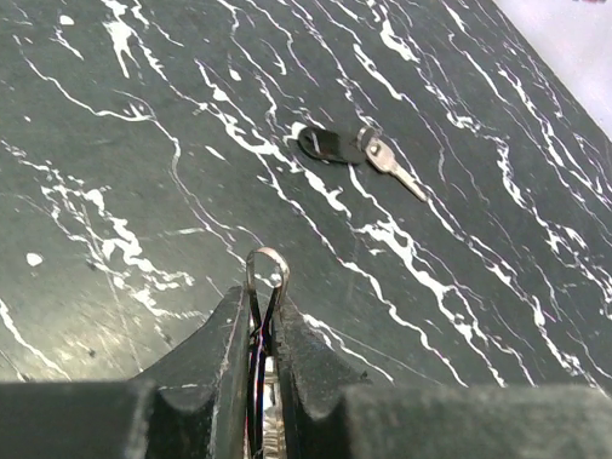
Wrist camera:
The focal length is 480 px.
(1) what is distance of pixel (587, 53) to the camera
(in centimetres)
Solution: 57.2 centimetres
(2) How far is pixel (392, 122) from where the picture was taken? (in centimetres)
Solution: 33.7 centimetres
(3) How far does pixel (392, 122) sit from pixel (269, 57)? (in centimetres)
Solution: 9.7 centimetres
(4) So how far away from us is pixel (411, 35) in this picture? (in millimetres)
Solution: 410 millimetres
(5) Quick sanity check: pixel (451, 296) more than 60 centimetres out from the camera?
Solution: Nope
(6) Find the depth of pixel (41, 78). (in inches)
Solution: 8.0 inches
